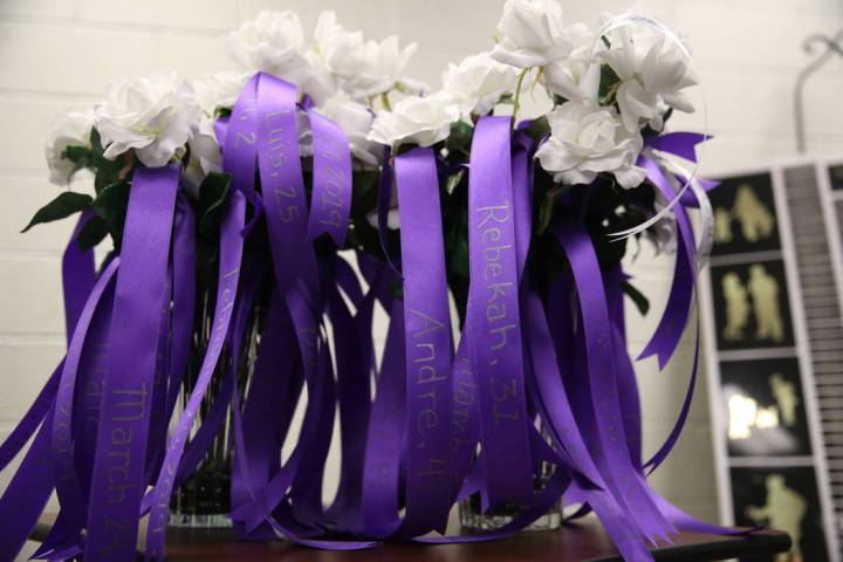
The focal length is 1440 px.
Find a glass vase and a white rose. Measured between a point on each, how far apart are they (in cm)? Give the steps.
Glass vase: pixel (218, 457), depth: about 124.2 cm
White rose: pixel (590, 145), depth: about 110.8 cm
Difference in the image plane: about 39.9 cm
Depth difference = 124.2 - 110.8 = 13.4 cm
Straight-line distance = sqrt(difference in the image plane^2 + depth difference^2) = sqrt(39.9^2 + 13.4^2) = 42.1 cm
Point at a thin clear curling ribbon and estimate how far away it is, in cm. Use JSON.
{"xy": [705, 108], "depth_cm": 107.7}
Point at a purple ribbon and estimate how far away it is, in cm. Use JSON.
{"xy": [497, 317], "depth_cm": 107.8}
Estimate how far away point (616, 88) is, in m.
1.124
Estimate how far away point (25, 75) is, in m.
1.839
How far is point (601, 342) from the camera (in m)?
1.135
